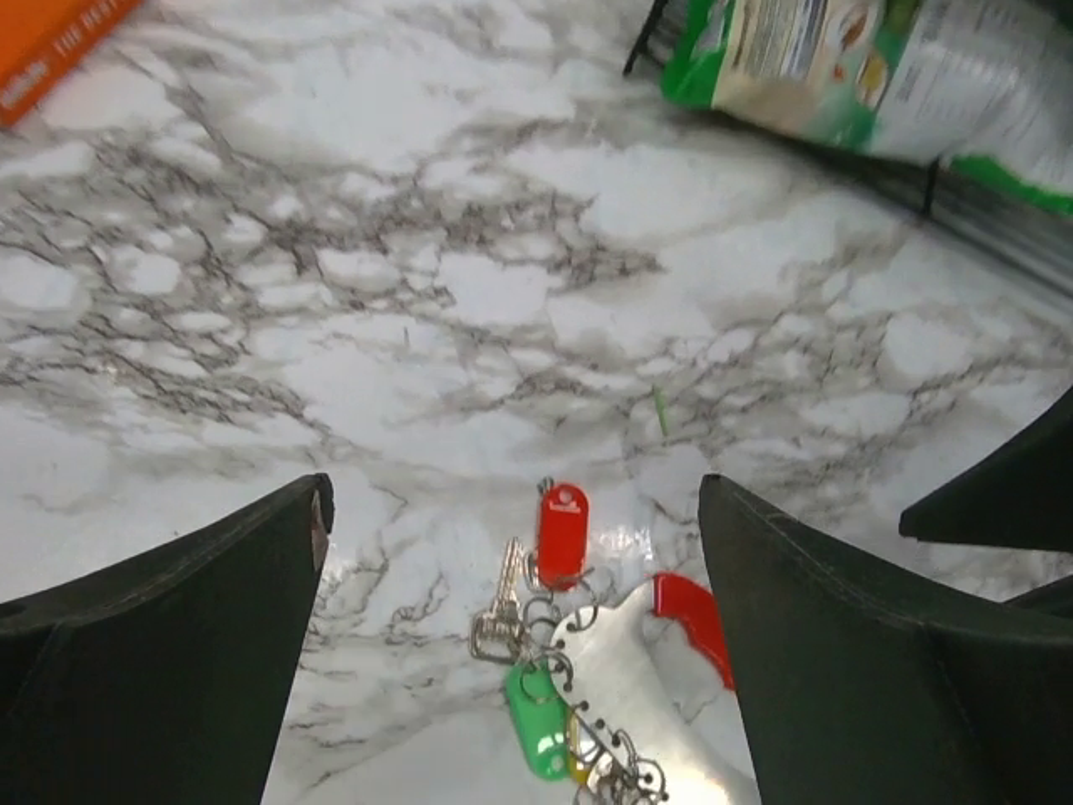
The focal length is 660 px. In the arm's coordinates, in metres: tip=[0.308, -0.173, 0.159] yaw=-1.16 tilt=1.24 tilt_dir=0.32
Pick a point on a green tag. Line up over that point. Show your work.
Green tag: pixel (539, 711)
Spot straight below the gripper: (437, 569)
Gap right in the picture ≈ 0.045 m
Gap up in the picture ≈ -0.057 m
Picture right, in the arm's axes = (cos(yaw), sin(yaw)) = (cos(-1.16), sin(-1.16)) = (0.399, -0.917)
Picture up, in the arm's axes = (-sin(yaw), cos(yaw)) = (0.917, 0.399)
Move = gap right × picture right + gap up × picture up = 0.045 × (0.399, -0.917) + (-0.057) × (0.917, 0.399) = (-0.034, -0.064) m
New position = tip + move = (0.308, -0.173) + (-0.034, -0.064) = (0.274, -0.237) m
Distance to move = √((-0.034)² + (-0.064)²) = 0.072 m
Lined up before the move (within 0.02 m)? 0.072 ≥ 0.02, so no
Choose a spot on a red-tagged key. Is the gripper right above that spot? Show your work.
Red-tagged key: pixel (564, 503)
Spot straight below the gripper: (437, 569)
Gap right in the picture ≈ 0.056 m
Gap up in the picture ≈ 0.031 m
Picture right, in the arm's axes = (cos(yaw), sin(yaw)) = (cos(-1.16), sin(-1.16)) = (0.399, -0.917)
Picture up, in the arm's axes = (-sin(yaw), cos(yaw)) = (0.917, 0.399)
Move = gap right × picture right + gap up × picture up = 0.056 × (0.399, -0.917) + 0.031 × (0.917, 0.399) = (0.051, -0.039) m
New position = tip + move = (0.308, -0.173) + (0.051, -0.039) = (0.359, -0.212) m
Distance to move = √(0.051² + (-0.039)²) = 0.064 m
Lined up (within 0.02 m)? 0.064 ≥ 0.02, so no
